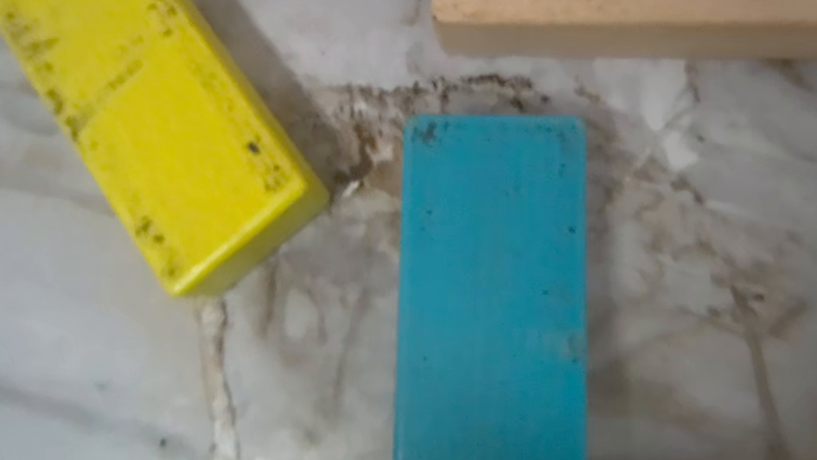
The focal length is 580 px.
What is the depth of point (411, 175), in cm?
9.2
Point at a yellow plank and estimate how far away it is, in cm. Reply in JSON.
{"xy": [211, 188], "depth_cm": 9.9}
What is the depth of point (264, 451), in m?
0.106
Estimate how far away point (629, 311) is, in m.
0.105
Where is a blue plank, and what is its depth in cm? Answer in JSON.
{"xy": [494, 296], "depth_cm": 8.9}
